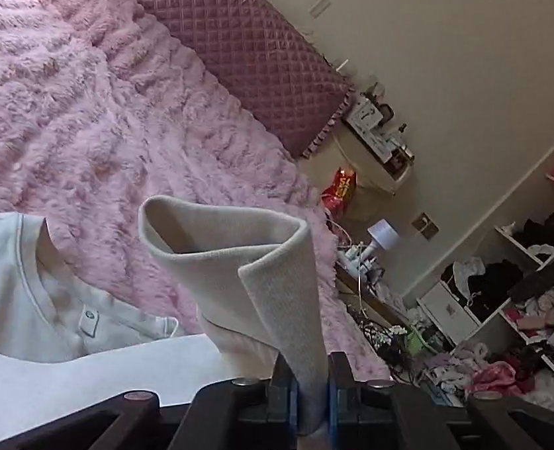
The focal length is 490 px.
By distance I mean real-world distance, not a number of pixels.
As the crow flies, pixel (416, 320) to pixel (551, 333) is 2.4 feet.
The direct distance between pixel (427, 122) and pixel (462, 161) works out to 1.0 feet.
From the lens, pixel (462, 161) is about 8.0 feet away.
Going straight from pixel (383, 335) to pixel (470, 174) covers 4.7 feet.
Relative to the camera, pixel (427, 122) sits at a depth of 7.5 feet.
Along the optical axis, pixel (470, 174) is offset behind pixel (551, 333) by 1.6 feet.
